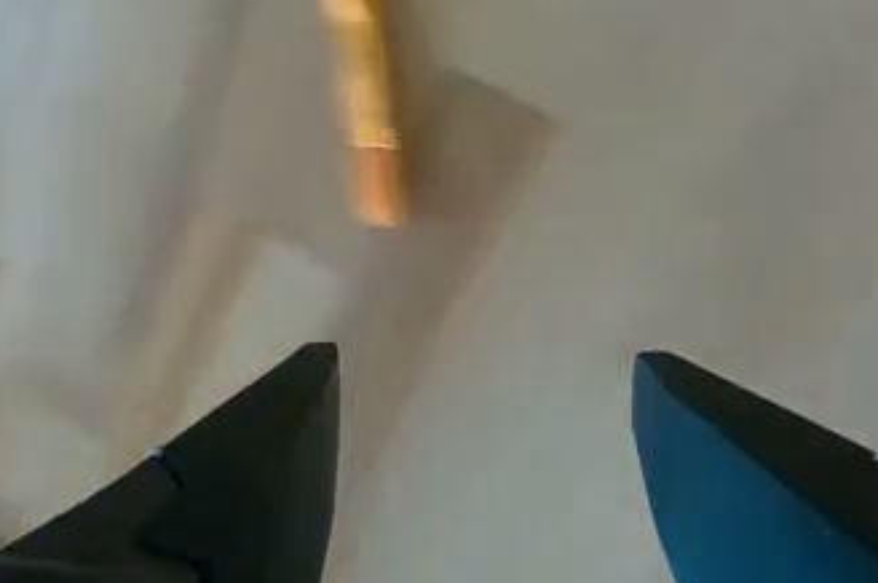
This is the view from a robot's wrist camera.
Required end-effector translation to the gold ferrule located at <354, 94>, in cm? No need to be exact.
left: 2 cm, then up: 2 cm, then forward: 8 cm
